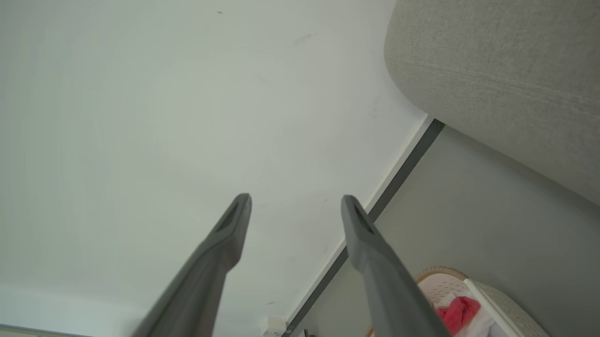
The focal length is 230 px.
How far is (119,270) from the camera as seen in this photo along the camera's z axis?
0.750 metres

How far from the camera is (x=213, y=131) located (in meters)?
0.543

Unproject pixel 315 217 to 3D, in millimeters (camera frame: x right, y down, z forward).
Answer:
(55, 99, 726)

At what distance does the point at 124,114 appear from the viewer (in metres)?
0.498

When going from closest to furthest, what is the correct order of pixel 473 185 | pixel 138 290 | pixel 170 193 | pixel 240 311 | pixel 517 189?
pixel 517 189 → pixel 473 185 → pixel 170 193 → pixel 138 290 → pixel 240 311

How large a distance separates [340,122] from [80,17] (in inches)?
22.12

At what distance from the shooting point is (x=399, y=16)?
0.314 metres

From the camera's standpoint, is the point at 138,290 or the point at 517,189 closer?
the point at 517,189

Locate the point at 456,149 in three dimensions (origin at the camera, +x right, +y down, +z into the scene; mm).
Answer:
(392, -93, 551)

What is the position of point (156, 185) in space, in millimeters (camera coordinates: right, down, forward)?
(-377, -2, 601)

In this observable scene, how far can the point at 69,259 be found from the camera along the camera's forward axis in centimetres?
69.6

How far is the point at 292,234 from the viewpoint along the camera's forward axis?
75.4 centimetres

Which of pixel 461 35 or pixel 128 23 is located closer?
pixel 461 35

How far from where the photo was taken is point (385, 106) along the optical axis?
0.562 m

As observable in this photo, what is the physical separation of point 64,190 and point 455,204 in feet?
3.217

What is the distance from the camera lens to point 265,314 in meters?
0.990

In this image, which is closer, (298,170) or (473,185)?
(473,185)

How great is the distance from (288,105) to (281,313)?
2.927 ft

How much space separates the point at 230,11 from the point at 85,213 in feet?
2.130

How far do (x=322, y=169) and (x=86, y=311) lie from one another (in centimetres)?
106.9

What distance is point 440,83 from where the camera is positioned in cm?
25.3

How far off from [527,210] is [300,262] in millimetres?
651

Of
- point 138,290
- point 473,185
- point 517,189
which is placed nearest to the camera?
point 517,189
